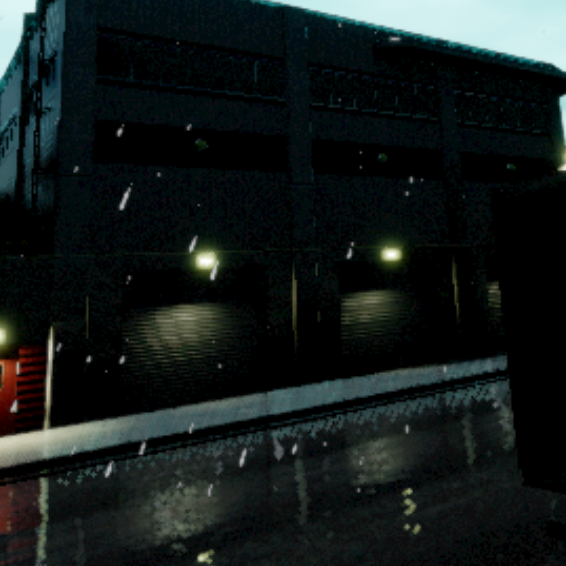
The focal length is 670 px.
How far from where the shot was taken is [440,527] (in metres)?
9.73

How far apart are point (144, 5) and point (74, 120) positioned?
16.6ft

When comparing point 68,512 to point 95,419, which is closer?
point 68,512

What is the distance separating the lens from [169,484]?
48.0 feet

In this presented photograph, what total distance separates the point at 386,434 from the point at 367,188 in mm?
13866

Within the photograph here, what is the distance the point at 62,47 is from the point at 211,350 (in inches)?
447

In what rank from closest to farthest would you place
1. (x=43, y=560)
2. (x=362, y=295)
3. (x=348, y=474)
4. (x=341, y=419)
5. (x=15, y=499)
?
(x=43, y=560) < (x=348, y=474) < (x=15, y=499) < (x=341, y=419) < (x=362, y=295)

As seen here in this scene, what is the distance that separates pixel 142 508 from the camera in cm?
1319

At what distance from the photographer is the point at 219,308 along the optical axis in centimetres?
2565

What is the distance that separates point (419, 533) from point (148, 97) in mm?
18866

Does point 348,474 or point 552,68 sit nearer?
point 348,474

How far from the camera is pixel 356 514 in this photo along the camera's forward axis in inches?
429

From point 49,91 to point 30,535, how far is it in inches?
732

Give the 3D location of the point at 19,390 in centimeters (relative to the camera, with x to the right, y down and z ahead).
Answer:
(-709, 264, 2261)

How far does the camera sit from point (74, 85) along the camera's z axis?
23150 mm

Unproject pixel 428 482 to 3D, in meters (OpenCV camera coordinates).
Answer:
(2.54, 3.22, 11.98)

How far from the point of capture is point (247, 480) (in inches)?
553

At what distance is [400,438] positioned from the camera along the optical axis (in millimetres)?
15904

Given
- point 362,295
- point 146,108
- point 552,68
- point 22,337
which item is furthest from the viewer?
point 552,68

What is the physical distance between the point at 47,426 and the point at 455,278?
16.3 metres

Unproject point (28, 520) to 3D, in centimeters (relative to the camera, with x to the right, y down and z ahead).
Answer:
(-390, 363, 1350)

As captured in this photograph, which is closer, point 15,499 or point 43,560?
point 43,560

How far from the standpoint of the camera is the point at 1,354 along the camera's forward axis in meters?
22.5
